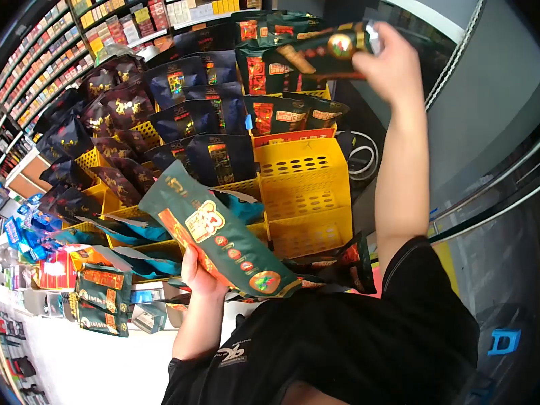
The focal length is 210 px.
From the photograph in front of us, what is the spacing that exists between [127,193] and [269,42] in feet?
1.795

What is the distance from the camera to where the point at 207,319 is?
31.0cm

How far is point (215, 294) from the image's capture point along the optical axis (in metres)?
0.310

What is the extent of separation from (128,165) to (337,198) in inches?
24.99

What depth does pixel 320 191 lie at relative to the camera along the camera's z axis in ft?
2.208

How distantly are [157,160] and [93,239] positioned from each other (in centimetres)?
38.2

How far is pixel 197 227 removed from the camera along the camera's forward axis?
22.7cm

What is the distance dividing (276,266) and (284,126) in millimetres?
385

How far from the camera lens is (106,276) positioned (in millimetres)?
473

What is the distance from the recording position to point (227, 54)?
0.397m

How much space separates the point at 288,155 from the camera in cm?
62.7

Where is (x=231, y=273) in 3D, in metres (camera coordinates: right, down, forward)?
(-0.051, 0.094, 0.259)

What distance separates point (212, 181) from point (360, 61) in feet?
1.441

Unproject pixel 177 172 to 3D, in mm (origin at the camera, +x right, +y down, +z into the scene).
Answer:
(-84, -28, 174)

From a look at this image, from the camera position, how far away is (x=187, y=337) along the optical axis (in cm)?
30.5

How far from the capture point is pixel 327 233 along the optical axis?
68.6 centimetres

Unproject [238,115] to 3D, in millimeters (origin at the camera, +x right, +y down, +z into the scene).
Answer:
(-81, -231, 506)
